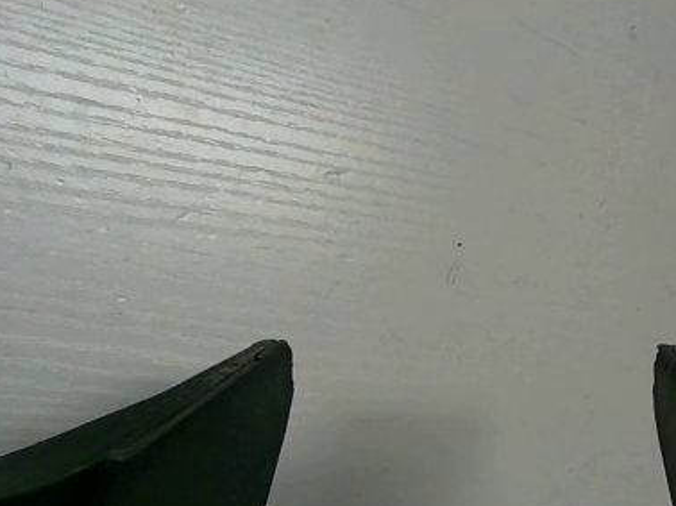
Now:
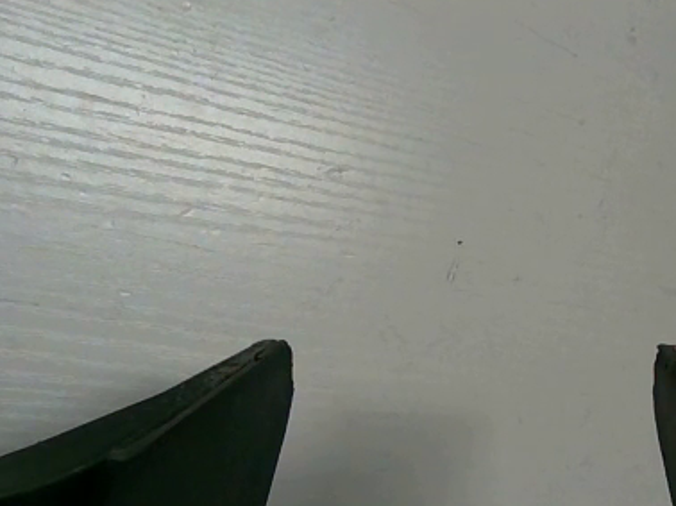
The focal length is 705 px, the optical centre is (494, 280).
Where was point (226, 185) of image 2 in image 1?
[222, 188]
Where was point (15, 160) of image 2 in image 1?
[9, 165]
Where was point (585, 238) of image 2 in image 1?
[587, 238]
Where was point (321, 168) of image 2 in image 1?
[318, 171]
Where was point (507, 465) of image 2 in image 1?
[509, 468]
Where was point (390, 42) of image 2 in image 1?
[388, 42]
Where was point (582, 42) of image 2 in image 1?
[582, 40]
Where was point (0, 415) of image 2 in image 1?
out of view
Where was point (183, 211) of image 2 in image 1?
[179, 216]
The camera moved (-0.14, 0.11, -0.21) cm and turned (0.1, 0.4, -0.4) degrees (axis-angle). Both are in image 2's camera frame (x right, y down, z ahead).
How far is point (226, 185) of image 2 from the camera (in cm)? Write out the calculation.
In image 1: (222, 188)
Lens distortion: small
With the camera's turn undone = (222, 188) rotated by (-0.1, -0.4, 0.4) degrees = (217, 187)
Disparity in x = 217 - 226 = -9 px, too small to triangulate
Estimated depth ~ 19.2 cm
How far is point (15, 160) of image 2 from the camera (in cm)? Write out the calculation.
In image 1: (9, 165)
Lens distortion: too large to triangulate
Estimated depth ~ 16.5 cm
